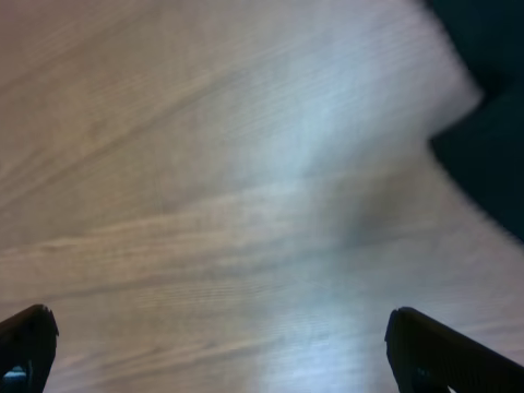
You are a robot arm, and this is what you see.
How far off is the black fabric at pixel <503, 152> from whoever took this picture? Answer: 26.2 cm.
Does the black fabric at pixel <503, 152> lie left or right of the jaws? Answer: Right.
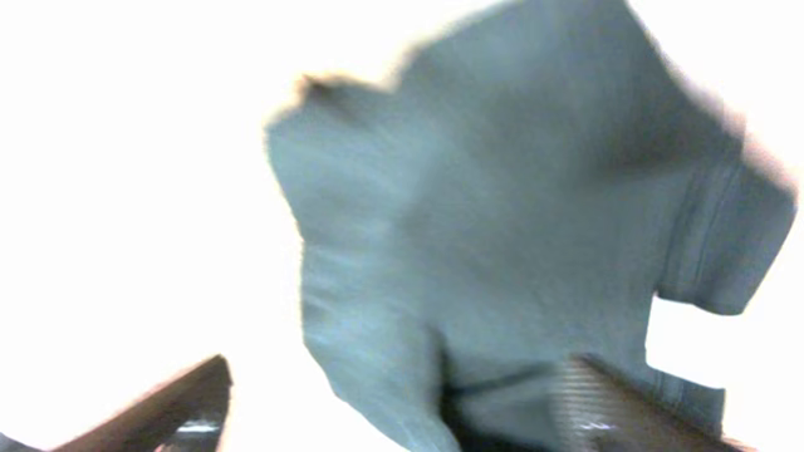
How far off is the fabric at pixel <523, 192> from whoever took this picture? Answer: 19.3 cm.
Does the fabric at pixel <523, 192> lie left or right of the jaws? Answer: Right.
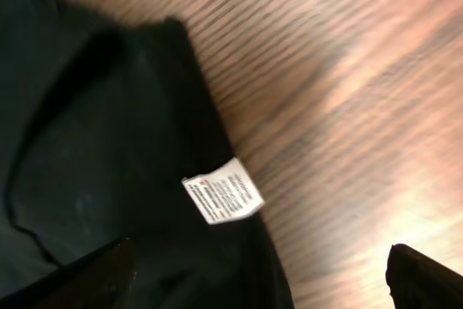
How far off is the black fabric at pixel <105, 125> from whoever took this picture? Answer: 15.8 cm.
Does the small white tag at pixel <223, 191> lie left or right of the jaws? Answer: Left.
